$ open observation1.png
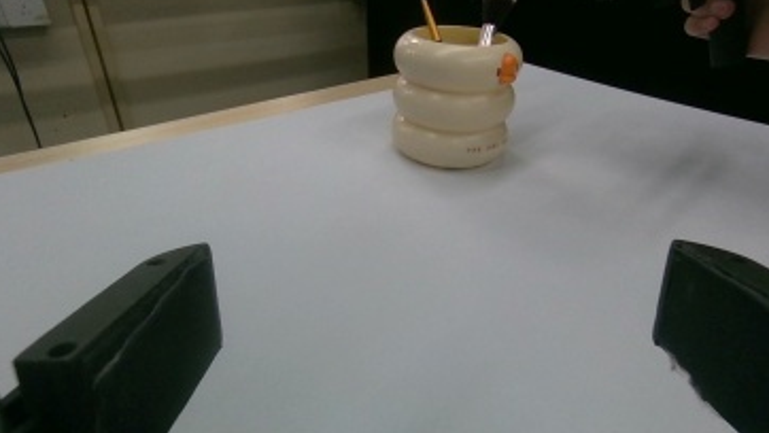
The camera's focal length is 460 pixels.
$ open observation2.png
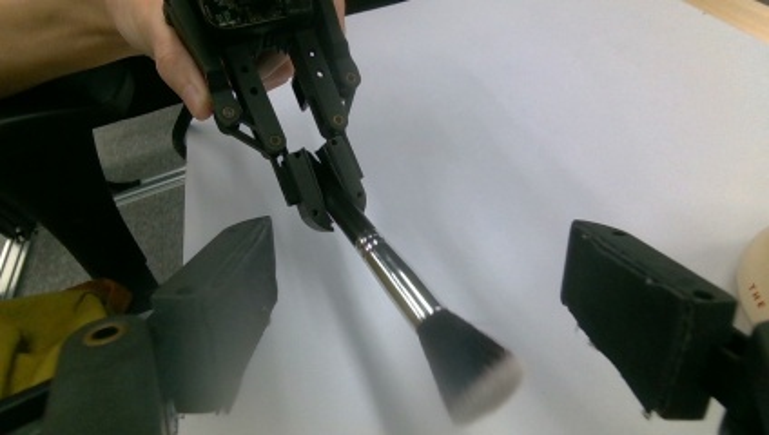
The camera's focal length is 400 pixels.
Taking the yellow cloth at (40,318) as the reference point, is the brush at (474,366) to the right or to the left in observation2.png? right
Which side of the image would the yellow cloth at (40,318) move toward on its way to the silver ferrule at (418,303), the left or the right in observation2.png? right
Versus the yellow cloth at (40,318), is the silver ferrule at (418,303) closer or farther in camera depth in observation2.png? closer
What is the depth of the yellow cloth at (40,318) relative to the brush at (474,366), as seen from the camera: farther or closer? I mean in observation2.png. farther
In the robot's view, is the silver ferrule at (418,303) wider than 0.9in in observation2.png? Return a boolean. false
